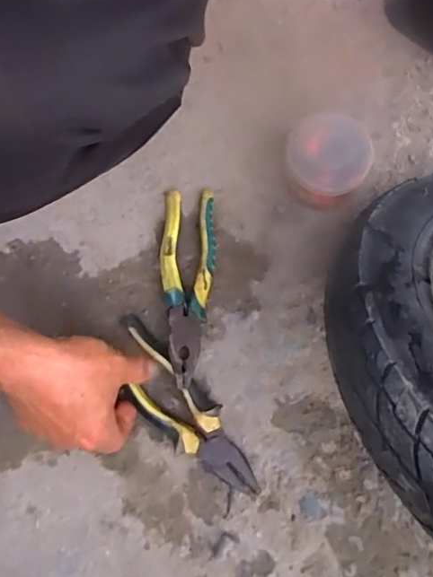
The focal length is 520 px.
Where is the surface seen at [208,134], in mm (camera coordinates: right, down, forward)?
(-8, -172, 554)

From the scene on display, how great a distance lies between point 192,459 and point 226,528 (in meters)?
0.063

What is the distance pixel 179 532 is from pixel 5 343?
0.250 m

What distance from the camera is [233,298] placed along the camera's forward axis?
53.6 centimetres

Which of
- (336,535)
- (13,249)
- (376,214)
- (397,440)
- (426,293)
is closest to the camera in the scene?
(397,440)

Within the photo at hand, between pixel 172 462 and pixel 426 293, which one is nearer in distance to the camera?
pixel 426 293

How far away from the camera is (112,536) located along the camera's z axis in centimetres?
50.5

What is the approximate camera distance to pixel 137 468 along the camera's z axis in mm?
512

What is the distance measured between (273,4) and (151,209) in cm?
30.4

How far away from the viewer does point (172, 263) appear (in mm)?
520

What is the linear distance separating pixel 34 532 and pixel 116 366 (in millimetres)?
190

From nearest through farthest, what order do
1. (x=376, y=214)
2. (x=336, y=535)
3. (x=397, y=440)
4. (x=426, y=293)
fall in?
(x=397, y=440), (x=426, y=293), (x=376, y=214), (x=336, y=535)

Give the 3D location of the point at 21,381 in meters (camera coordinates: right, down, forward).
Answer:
(-0.136, 0.062, 0.380)

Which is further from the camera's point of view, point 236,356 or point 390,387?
point 236,356

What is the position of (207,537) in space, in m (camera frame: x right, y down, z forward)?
(-0.008, 0.215, 0.503)

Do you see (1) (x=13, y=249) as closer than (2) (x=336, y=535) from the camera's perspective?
No

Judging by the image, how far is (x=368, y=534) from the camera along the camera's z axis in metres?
0.498

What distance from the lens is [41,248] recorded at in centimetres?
55.0

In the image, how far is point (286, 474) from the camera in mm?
508

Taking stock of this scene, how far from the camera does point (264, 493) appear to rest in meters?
0.506

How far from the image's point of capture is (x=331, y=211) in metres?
0.545

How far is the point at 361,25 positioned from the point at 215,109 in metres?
0.214

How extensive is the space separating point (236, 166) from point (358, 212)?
140mm
